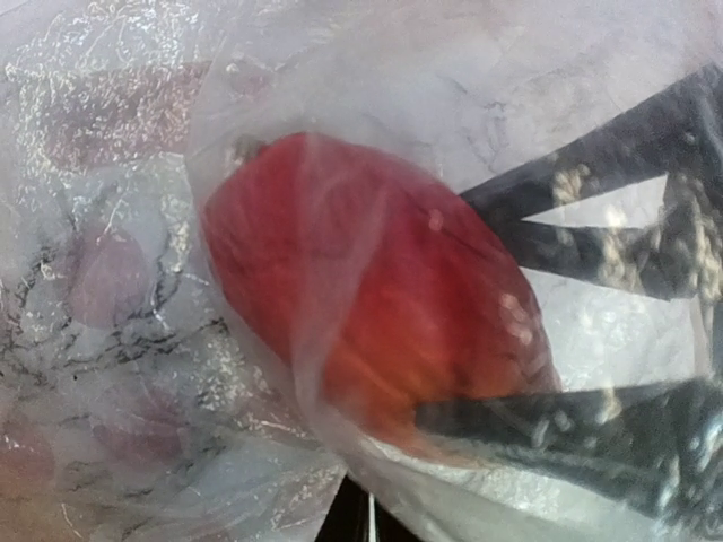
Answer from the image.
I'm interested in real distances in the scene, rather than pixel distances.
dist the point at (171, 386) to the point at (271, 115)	0.077 m
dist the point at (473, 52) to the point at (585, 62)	0.095 m
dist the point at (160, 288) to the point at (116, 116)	0.047 m
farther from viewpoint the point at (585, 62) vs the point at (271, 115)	The point at (585, 62)
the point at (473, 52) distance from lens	0.129 m
